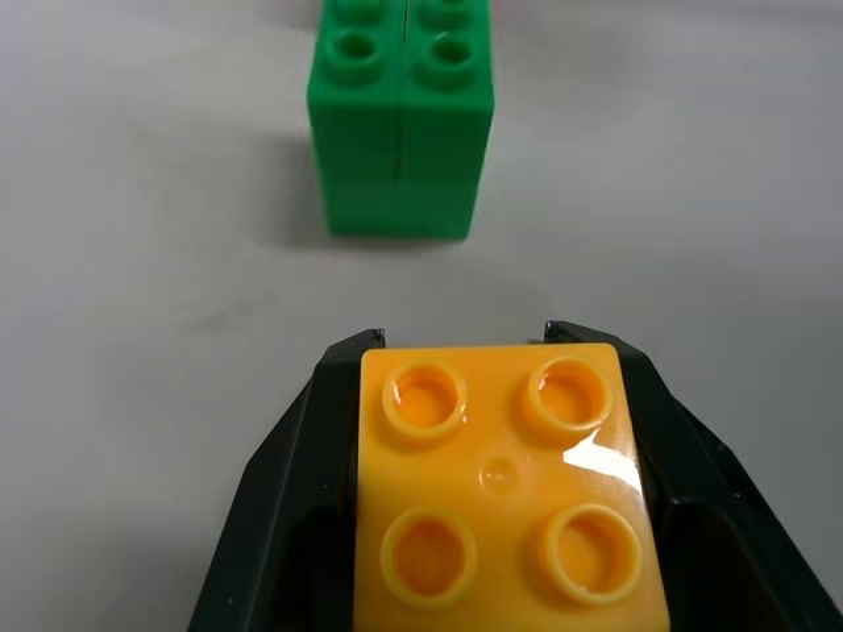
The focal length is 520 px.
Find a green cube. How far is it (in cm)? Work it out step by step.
Position in the image: (402, 132)
Opposite edges: (310, 120), (491, 120)
Apparent size = 491 - 310 = 181 px
True size ≈ 3.2 cm
Distance = focal length · true size / apparent size = 520 · 3.2 / 181 = 9.2 cm
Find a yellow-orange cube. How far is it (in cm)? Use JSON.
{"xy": [501, 506], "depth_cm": 6.0}
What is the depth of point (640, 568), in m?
0.056
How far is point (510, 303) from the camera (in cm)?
11.3
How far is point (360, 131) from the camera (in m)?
0.093
